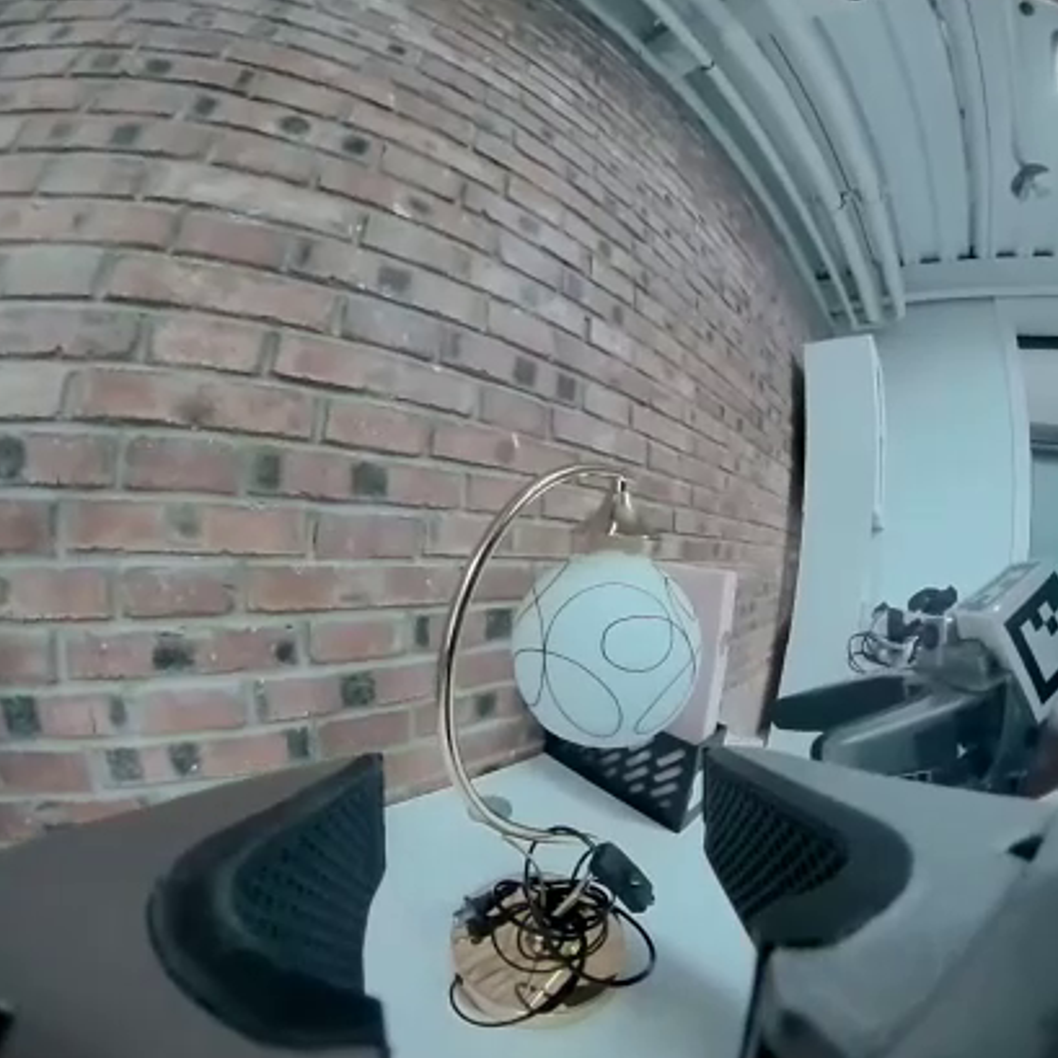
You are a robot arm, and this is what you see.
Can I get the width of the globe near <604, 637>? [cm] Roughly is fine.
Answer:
11 centimeters
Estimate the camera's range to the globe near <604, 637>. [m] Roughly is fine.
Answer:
0.21 meters
